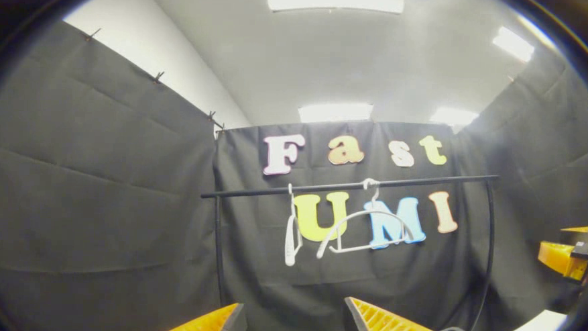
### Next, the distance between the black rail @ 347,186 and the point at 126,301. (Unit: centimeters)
99.1 centimeters

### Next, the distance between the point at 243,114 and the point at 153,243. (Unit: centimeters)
259.2 centimeters

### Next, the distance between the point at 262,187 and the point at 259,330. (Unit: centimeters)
97.6 centimeters

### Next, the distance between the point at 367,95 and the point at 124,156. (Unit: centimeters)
291.8 centimeters

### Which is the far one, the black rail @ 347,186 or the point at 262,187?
The point at 262,187 is further.

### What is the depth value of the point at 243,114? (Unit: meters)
It's about 3.040 meters away.

